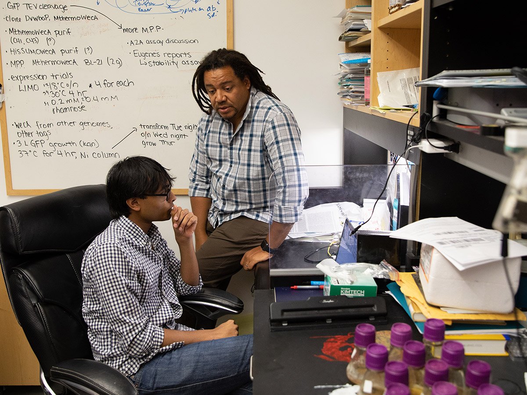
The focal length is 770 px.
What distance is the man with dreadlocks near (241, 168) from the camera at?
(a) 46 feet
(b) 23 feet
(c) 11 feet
c
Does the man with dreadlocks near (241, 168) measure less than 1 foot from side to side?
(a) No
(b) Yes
a
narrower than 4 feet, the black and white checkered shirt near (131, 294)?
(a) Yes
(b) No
a
